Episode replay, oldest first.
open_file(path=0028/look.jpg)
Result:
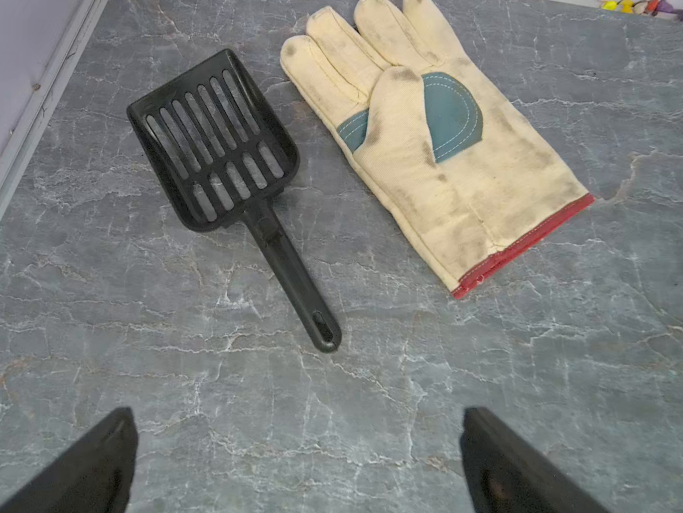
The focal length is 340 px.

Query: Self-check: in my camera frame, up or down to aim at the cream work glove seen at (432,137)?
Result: up
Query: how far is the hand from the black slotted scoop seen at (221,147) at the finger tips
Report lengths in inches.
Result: 9.1 inches
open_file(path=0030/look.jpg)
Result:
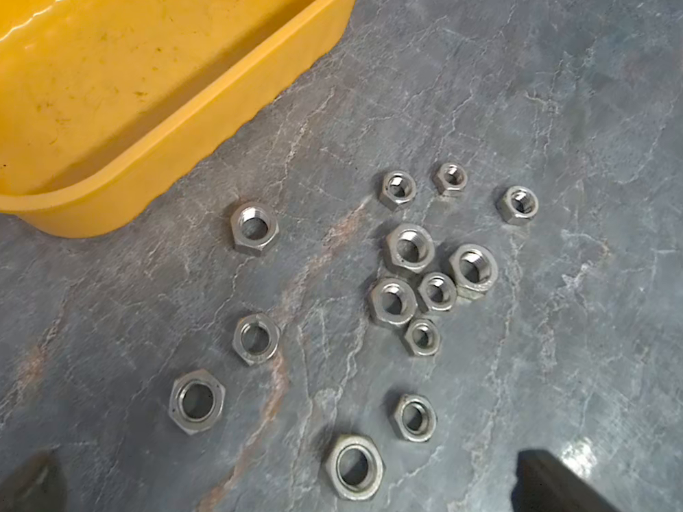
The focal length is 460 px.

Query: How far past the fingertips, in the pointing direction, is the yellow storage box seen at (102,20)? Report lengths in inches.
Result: 9.6 inches
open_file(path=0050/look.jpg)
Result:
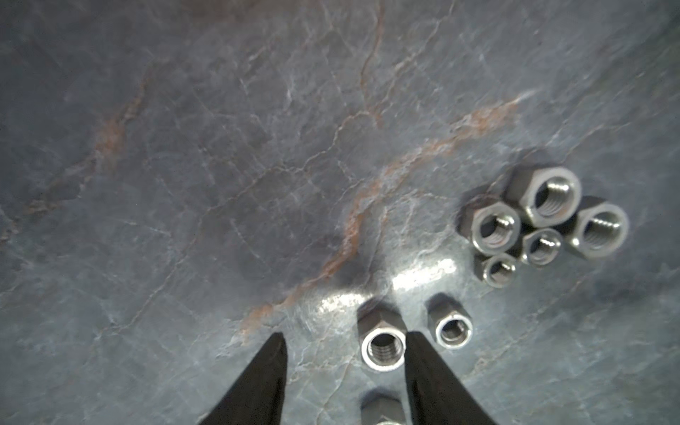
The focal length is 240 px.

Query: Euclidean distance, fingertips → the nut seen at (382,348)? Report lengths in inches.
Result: 1.6 inches
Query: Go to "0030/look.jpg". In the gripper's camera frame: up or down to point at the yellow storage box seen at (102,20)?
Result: up
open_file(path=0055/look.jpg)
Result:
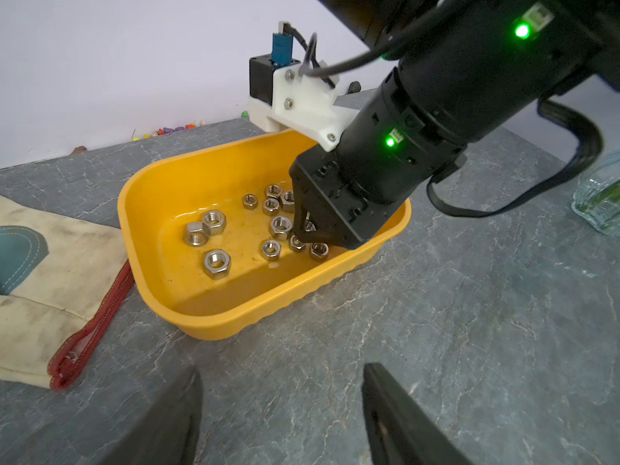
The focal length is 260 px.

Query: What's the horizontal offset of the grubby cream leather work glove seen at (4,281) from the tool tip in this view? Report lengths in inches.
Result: left: 9.2 inches
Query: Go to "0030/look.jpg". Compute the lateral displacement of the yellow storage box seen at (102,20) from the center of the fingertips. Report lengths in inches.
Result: left: 4.4 inches
